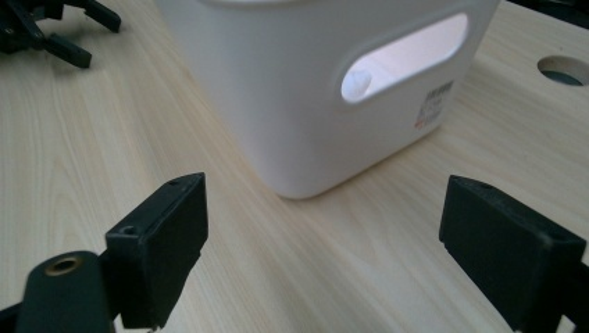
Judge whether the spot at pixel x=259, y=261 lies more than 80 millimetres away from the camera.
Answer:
Yes.
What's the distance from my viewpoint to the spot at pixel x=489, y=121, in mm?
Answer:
From the viewpoint of this photo, the spot at pixel x=489, y=121 is 261 millimetres away.
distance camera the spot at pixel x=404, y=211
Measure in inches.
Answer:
From the viewpoint of this photo, the spot at pixel x=404, y=211 is 8.5 inches away.
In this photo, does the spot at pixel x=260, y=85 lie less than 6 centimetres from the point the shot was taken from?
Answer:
No.
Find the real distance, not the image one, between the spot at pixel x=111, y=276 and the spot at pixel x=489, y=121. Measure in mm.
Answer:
The actual distance between the spot at pixel x=111, y=276 and the spot at pixel x=489, y=121 is close to 294 millimetres.
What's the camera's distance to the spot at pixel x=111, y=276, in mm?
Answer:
From the viewpoint of this photo, the spot at pixel x=111, y=276 is 64 millimetres away.
